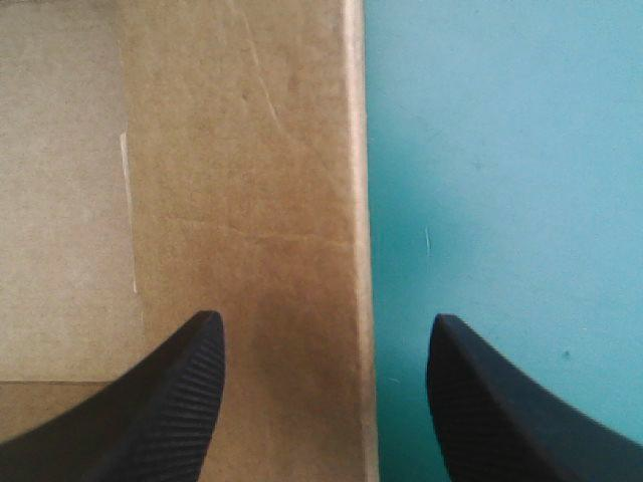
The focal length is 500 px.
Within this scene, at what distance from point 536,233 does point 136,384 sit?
17.1 centimetres

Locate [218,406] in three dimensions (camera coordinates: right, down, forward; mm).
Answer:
(-24, 44, 117)

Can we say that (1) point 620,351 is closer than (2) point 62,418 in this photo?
No

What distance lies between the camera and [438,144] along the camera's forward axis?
205mm

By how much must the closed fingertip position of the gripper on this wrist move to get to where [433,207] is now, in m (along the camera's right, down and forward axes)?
(0.046, -0.036, 0.086)

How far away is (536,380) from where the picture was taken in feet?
0.699

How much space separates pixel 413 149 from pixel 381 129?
1.6cm

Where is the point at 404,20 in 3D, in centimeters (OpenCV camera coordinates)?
(3.4, -7.9, 20.1)

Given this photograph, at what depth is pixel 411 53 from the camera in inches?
7.95

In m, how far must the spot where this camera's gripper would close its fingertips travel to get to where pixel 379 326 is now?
0.100

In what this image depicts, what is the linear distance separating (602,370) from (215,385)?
173mm

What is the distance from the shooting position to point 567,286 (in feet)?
0.677

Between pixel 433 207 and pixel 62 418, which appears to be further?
pixel 433 207

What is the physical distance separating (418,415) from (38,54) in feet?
0.741

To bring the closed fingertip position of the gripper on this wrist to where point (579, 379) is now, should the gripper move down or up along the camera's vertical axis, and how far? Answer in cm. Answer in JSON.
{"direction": "down", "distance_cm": 3.6}

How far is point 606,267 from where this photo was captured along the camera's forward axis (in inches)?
8.02

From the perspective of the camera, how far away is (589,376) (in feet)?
0.690

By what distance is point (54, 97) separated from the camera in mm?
214

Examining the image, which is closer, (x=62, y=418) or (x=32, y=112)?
(x=62, y=418)

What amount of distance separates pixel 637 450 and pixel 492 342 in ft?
0.491

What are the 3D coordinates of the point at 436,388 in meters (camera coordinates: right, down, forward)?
(0.026, 0.039, 0.113)

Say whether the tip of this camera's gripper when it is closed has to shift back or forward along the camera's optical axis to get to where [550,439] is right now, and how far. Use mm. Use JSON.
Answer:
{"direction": "back", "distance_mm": 52}

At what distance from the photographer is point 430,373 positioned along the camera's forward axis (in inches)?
4.64

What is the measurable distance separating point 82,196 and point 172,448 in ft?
0.527

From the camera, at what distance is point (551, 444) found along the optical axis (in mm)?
69
